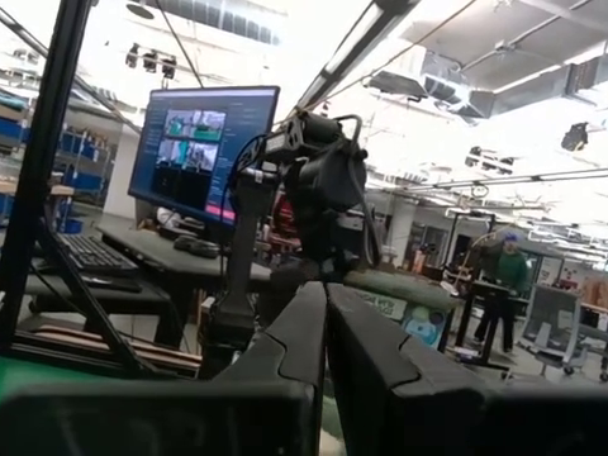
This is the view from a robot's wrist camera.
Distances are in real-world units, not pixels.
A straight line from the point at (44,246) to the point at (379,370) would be 74.9 cm long.
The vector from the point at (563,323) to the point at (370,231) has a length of 424.4 cm.
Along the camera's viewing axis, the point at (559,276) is 538.8 cm out.
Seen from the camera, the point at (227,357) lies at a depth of 71.7 cm.
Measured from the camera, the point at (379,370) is 6.3 cm away.
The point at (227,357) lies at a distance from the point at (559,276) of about 580.1 cm.
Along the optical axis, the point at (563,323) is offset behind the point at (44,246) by 326.5 cm.
